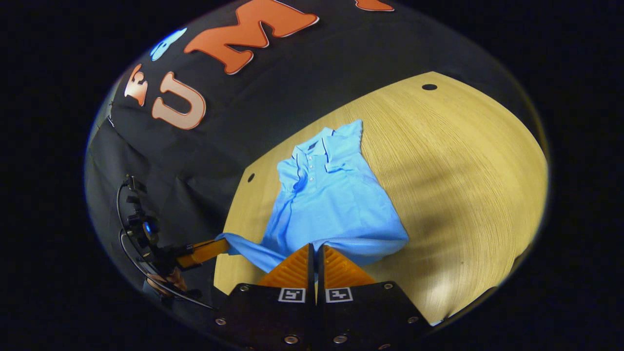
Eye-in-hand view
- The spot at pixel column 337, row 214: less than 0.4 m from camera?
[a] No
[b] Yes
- b
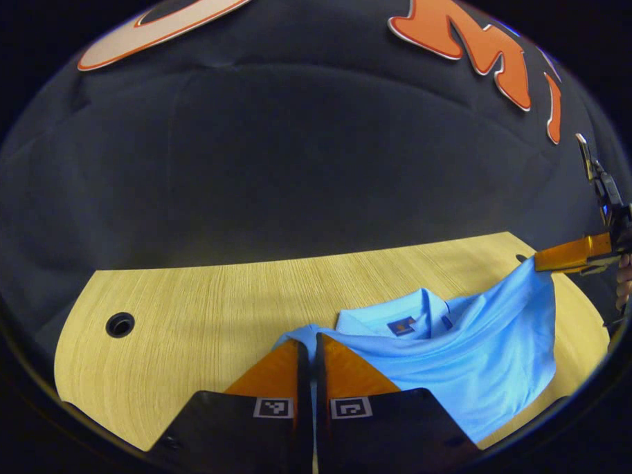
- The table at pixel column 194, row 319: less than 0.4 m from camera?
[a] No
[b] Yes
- b
